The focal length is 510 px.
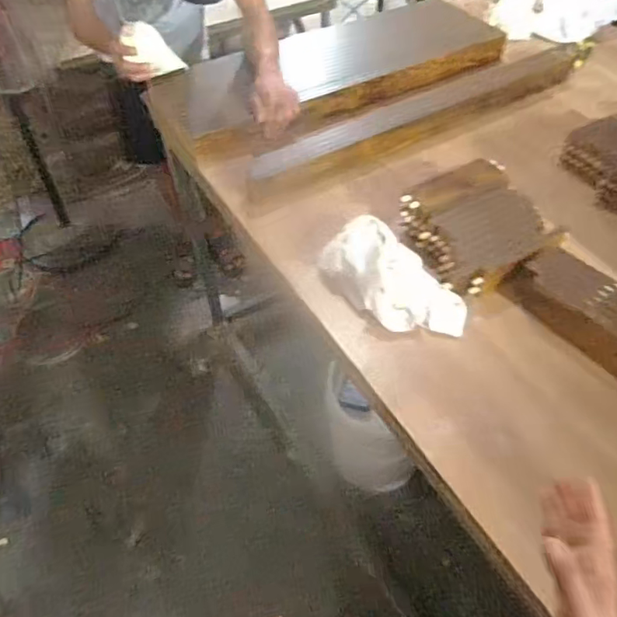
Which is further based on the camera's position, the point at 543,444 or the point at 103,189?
the point at 103,189

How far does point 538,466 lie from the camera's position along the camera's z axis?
632mm

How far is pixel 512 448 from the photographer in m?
0.65

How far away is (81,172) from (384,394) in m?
1.86

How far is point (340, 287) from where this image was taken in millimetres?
810

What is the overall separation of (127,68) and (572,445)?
3.526 ft

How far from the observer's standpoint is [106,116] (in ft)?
6.69

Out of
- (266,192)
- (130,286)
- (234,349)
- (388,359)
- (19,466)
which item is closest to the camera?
(388,359)

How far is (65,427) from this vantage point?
1.69 m

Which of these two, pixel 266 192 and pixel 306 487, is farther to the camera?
pixel 306 487

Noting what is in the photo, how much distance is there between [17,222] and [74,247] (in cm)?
24.5

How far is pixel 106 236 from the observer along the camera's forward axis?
2181 millimetres

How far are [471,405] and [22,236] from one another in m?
2.03

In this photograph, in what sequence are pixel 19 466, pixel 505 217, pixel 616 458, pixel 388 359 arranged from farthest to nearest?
1. pixel 19 466
2. pixel 505 217
3. pixel 388 359
4. pixel 616 458

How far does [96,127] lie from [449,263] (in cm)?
177.4

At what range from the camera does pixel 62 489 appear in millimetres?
1523

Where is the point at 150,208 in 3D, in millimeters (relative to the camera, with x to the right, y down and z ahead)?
(-689, -435, 2223)

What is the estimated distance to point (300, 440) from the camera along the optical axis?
1763 mm

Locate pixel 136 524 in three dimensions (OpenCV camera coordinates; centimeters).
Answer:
(-50.1, 63.0, 148.4)

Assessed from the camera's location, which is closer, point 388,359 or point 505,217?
point 388,359

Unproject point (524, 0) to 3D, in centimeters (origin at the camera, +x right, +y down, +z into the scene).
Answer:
(59.6, -85.2, 141.1)

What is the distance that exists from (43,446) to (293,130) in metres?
1.29

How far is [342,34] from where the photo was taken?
2059 mm
